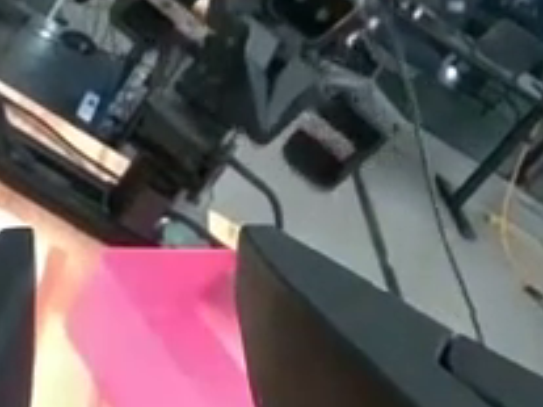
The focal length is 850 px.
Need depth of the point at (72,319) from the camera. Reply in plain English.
I'd estimate 62.7cm.
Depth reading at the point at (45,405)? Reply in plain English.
Approximately 55.9cm.
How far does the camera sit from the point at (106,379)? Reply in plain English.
The depth is 60.4cm.
